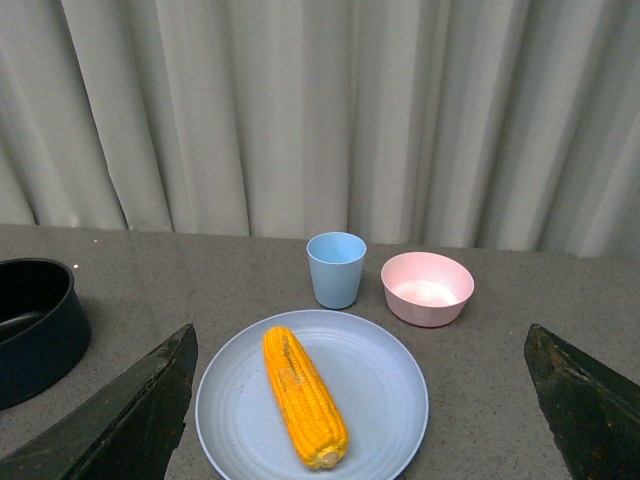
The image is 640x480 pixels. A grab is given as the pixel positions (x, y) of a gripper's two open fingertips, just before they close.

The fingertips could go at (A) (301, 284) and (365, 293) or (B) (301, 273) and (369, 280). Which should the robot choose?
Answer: B

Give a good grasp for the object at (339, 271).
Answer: [[303, 275], [364, 284]]

